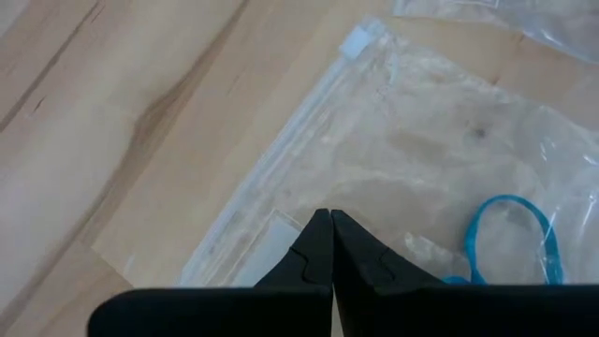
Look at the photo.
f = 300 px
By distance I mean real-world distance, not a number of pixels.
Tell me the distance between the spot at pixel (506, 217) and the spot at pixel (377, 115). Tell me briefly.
Looks like 2.8 inches.
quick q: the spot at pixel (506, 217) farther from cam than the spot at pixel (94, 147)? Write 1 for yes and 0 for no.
0
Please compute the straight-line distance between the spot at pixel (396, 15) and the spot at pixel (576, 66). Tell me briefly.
About 3.3 inches apart.
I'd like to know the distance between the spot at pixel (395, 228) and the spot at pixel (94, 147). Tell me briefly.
Close to 6.1 inches.
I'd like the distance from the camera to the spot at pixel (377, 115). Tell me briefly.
5.6 inches, roughly.
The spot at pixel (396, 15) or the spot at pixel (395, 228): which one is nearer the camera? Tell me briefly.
The spot at pixel (395, 228) is closest.
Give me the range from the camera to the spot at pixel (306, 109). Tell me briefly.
About 5.8 inches.
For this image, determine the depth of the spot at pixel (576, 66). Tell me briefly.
Somewhere near 5.3 inches.
